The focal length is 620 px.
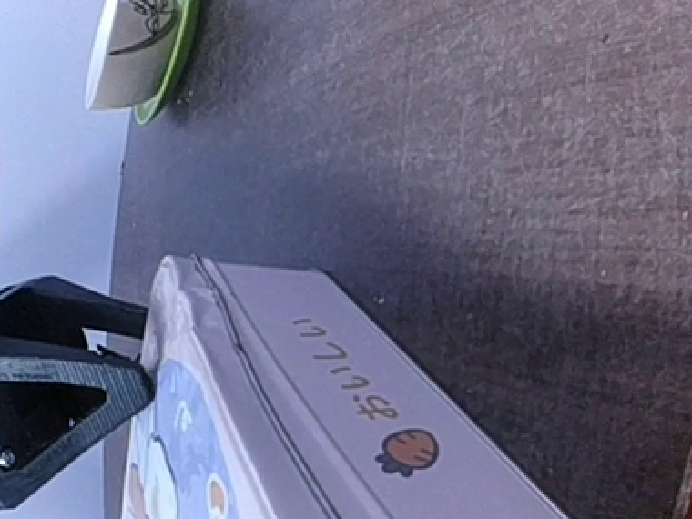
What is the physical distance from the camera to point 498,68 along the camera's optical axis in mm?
162

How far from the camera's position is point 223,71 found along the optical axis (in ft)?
1.234

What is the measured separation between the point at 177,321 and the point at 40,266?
1.809 ft

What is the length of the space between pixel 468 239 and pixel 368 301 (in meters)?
0.051

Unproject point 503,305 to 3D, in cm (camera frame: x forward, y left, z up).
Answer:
(15.1, -3.9, -1.1)

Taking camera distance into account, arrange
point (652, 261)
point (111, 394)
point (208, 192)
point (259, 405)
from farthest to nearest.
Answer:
point (208, 192)
point (111, 394)
point (259, 405)
point (652, 261)

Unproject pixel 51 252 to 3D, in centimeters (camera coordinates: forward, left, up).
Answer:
(65.6, 33.7, 1.4)

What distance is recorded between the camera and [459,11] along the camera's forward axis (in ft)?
0.586

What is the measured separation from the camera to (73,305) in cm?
23.9

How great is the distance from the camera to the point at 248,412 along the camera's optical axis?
13.8 centimetres

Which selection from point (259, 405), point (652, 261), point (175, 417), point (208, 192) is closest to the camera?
point (652, 261)

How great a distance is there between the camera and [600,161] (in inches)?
5.10

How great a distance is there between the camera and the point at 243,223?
12.23 inches

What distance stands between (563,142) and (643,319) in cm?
4.8

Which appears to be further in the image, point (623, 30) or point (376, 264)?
point (376, 264)

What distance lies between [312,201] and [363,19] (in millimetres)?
75

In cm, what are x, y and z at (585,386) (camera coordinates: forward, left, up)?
(12.6, -5.2, -2.7)

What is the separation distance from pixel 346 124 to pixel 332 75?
0.095 feet

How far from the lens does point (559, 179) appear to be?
140 mm

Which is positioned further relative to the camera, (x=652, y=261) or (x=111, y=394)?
(x=111, y=394)

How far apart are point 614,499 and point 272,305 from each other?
0.117m

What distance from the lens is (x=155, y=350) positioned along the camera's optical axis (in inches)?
8.05

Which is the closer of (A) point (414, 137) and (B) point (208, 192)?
(A) point (414, 137)
